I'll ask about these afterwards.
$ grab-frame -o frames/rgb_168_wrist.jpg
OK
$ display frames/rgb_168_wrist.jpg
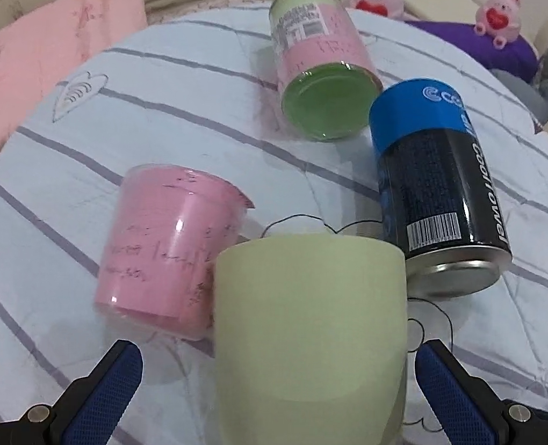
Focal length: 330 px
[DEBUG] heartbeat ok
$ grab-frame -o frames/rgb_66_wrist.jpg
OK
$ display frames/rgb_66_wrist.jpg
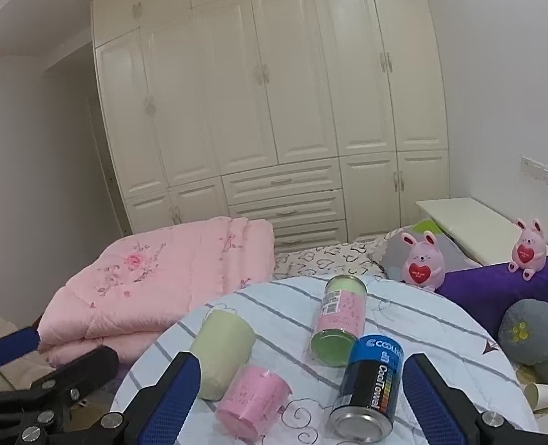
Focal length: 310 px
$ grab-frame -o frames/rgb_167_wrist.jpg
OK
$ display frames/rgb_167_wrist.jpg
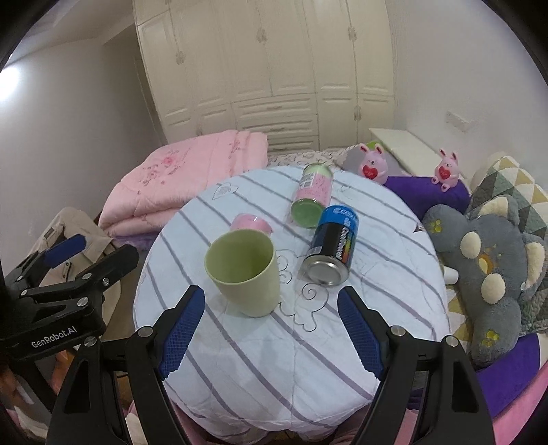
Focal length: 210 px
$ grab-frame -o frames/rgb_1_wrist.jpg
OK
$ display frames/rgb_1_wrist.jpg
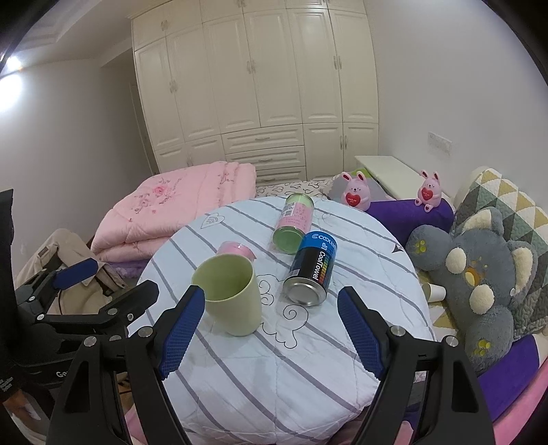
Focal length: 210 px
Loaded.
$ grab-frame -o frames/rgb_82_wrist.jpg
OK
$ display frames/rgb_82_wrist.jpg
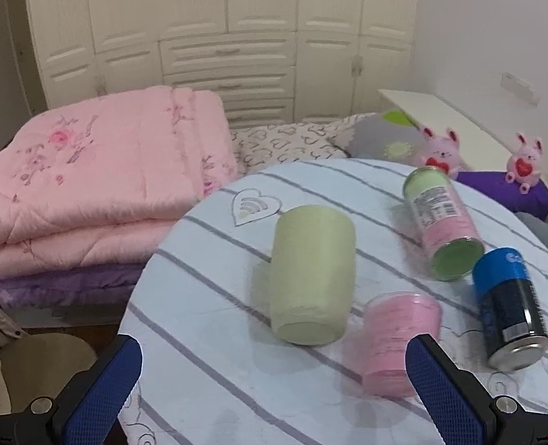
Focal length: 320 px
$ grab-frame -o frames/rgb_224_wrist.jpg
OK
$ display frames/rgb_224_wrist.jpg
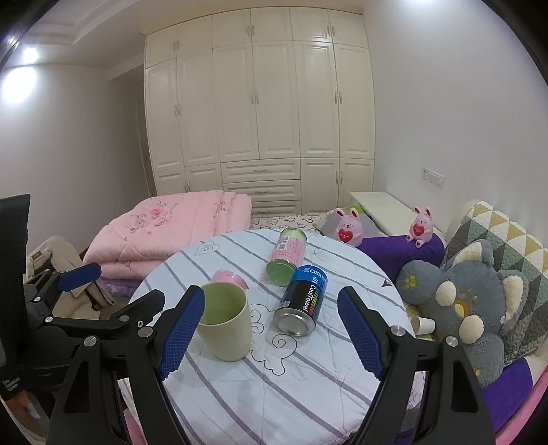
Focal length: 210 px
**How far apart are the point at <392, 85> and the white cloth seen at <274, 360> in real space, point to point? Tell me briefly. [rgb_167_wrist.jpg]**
I get 227.1 cm.

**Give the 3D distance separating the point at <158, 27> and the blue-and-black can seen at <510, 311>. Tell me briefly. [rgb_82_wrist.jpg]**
My estimate is 194.8 cm.

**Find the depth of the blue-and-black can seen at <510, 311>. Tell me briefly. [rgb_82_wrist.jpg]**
Close to 21.9 cm.

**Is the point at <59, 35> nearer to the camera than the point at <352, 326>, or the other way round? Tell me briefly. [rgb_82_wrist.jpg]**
The point at <352, 326>, by the look of it.

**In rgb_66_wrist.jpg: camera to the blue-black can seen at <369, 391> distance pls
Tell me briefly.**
Its depth is about 25.3 cm.

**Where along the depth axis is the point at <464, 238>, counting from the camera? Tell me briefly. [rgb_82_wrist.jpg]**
Close to 27.6 cm.

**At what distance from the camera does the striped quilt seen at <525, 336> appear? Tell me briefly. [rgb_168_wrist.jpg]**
About 14.8 cm.

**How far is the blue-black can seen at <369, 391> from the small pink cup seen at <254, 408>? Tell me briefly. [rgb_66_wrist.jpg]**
I get 11.9 cm.

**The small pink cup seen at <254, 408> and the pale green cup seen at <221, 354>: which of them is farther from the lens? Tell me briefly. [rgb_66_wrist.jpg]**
The pale green cup is further away.

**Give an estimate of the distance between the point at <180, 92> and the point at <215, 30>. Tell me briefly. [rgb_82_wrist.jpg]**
55.6 cm

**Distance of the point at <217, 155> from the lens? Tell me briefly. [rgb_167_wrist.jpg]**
Somewhere near 117.6 cm.

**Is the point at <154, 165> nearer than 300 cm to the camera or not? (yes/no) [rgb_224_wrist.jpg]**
yes

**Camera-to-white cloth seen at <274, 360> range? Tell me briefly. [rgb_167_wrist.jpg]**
Approximately 22.3 cm.

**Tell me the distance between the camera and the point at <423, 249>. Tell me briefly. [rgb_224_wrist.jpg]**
Its depth is about 71.5 cm.

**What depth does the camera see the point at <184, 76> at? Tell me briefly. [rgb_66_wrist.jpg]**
Maybe 189.7 cm.

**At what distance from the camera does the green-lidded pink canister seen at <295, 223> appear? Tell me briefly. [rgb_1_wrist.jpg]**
Maybe 38.1 cm.

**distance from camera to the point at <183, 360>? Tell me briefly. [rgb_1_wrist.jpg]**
Its depth is about 24.2 cm.

